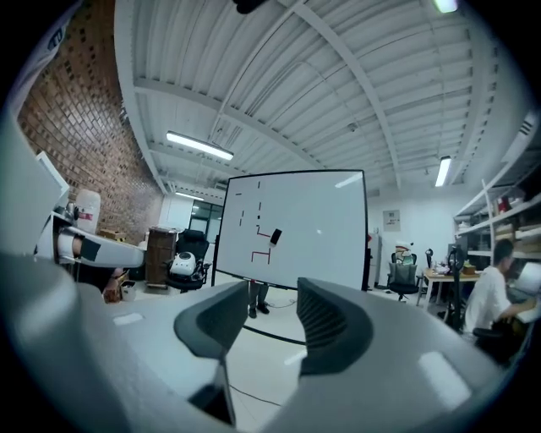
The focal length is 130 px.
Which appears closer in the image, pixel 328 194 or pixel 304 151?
pixel 328 194

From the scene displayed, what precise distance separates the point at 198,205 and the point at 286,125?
3.840 meters

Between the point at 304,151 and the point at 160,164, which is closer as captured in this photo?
the point at 304,151

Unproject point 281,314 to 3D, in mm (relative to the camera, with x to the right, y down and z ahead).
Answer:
(158, 1583, 1767)

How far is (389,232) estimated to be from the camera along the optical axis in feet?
9.177

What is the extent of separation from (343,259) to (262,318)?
1.604 meters

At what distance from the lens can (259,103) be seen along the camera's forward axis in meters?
1.449

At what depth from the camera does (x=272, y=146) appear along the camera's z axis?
7.854ft

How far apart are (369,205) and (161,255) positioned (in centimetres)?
519.1

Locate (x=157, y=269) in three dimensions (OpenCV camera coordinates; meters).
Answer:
(-1.908, 0.883, 1.611)

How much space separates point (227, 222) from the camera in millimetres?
1123

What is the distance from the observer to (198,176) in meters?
3.465

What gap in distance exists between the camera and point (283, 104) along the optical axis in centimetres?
144.2

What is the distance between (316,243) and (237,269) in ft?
2.178

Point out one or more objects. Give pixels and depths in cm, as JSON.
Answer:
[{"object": "whiteboard", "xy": [313, 227], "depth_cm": 86.8}]

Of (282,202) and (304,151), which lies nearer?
(282,202)

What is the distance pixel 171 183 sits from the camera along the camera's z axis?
3745 mm

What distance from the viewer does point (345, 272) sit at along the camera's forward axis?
732mm
